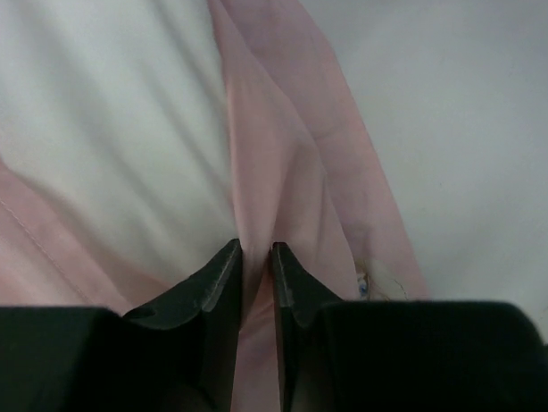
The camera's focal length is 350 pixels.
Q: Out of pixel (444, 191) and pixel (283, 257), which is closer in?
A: I'd say pixel (283, 257).
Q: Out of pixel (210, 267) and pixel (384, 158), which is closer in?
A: I'd say pixel (210, 267).
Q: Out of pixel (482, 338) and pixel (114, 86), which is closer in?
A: I'd say pixel (482, 338).
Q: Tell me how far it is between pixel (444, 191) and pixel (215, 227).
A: ~18.0 centimetres
